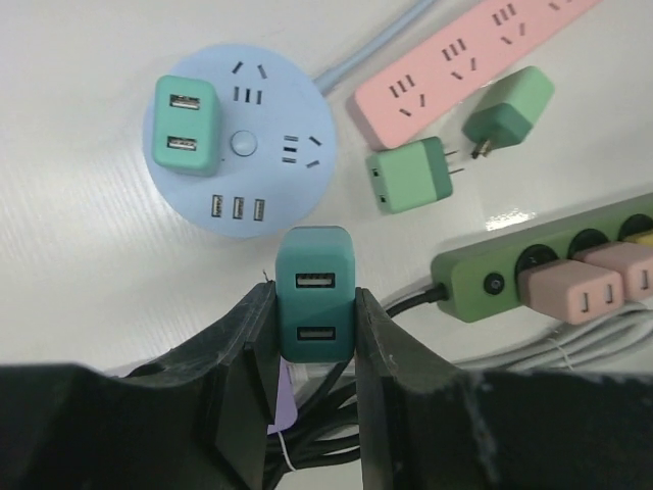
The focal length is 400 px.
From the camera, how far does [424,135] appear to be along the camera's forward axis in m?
0.28

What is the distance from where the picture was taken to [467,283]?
26.8cm

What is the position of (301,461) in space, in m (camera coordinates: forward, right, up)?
(0.262, -0.019, -0.141)

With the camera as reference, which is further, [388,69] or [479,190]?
[479,190]

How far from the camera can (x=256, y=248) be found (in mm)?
262

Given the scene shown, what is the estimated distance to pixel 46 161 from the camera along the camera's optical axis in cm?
23.0

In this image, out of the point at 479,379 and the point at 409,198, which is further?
the point at 409,198

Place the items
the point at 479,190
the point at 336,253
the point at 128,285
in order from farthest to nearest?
the point at 479,190 > the point at 128,285 > the point at 336,253

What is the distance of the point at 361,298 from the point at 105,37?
0.22m

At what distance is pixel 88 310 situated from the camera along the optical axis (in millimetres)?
245

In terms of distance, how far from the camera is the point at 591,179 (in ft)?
1.03

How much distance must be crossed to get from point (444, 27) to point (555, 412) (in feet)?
0.97

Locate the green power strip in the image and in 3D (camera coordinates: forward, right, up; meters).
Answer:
(469, 281), at (0.269, 0.094, -0.022)

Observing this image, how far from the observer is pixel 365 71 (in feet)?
0.86

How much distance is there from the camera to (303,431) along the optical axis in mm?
257

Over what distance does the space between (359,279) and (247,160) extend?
112 mm

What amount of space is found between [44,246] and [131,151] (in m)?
0.08

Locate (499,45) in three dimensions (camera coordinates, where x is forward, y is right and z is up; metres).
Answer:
(0.252, 0.108, 0.130)
